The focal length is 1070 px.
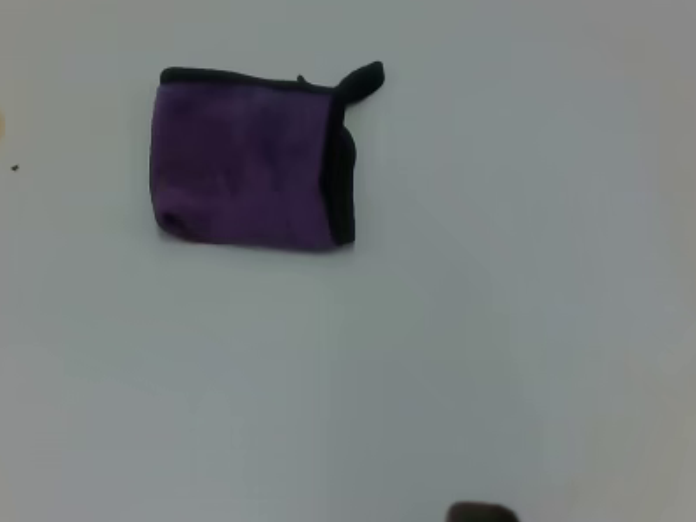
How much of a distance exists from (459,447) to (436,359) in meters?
0.05

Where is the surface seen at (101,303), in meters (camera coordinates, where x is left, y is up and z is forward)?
(0.127, -0.022, 0.541)

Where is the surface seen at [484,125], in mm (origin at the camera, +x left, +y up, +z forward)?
(-78, 78, 622)

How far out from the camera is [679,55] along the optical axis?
663mm

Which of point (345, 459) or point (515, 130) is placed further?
point (515, 130)

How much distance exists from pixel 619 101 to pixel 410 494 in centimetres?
27.7

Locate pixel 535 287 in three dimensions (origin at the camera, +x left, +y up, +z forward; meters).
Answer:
(-0.097, -0.014, 0.567)

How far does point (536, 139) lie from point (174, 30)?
22.4cm

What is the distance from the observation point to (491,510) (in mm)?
499

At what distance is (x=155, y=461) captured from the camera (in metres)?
0.50

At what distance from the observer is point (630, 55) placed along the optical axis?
660 mm

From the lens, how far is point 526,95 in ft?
2.09

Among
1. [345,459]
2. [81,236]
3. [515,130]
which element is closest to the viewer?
[345,459]

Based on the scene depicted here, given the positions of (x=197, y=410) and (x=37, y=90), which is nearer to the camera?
(x=197, y=410)

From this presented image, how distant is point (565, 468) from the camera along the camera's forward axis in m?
0.52

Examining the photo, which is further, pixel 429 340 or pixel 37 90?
pixel 37 90

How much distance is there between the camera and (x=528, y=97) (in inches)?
25.04

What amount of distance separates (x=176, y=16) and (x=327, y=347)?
241mm

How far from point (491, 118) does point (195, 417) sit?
0.817 feet

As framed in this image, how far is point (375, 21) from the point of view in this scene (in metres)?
0.66

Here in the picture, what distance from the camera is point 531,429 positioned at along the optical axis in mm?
524

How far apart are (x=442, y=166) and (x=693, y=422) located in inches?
7.43

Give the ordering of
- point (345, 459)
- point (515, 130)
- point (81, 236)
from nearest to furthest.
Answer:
point (345, 459), point (81, 236), point (515, 130)
